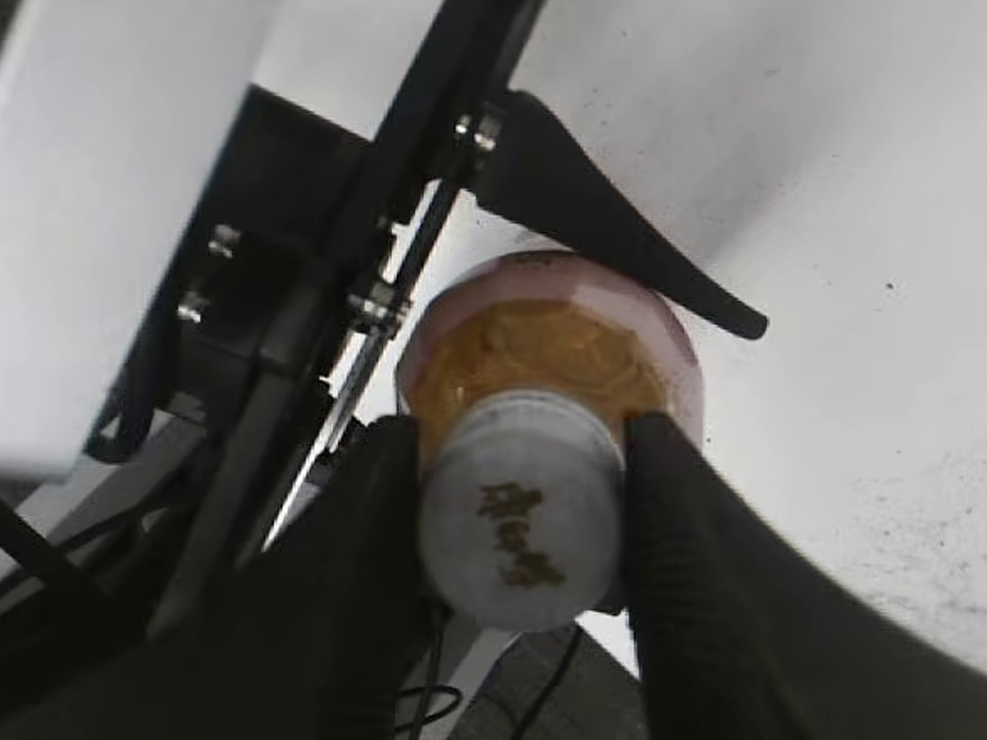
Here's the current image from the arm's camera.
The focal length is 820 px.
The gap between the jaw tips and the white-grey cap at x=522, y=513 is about 0.014 m.
